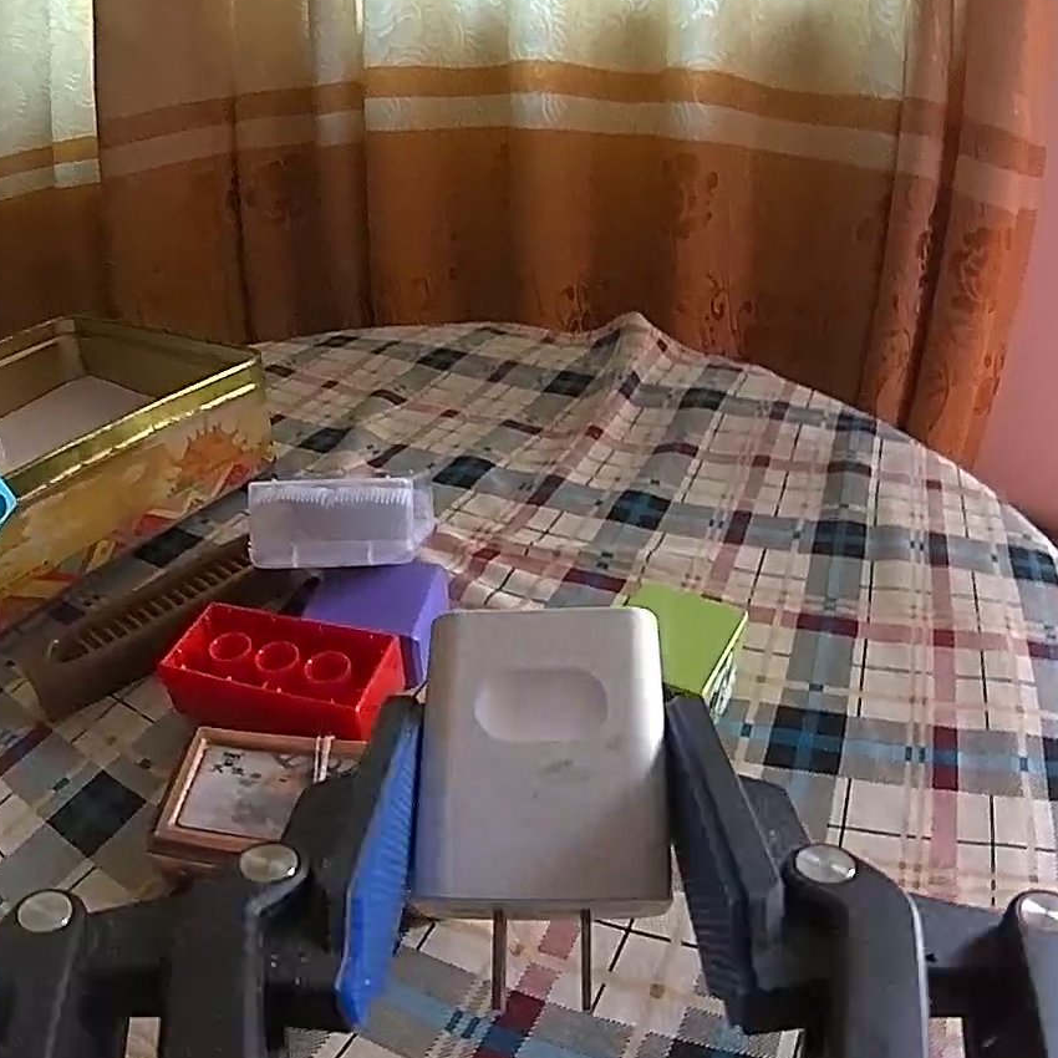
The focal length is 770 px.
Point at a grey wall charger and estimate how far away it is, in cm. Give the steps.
Position in the image: (547, 759)
Edges: (421, 767), (664, 761)
Apparent size = √((664 - 421)² + (767 - 761)²) = 243 px
Actual size ≈ 3.4 cm
Depth = focal length · actual size / apparent size = 770 · 3.4 / 243 = 10.8 cm
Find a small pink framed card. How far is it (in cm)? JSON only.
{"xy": [233, 797], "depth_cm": 16.0}
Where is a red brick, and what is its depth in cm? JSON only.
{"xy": [279, 666], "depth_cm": 20.2}
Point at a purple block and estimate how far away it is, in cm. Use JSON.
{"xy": [382, 604], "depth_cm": 22.2}
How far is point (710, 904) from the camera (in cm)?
7.8
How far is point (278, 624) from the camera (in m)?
0.209
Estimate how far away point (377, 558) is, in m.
0.222
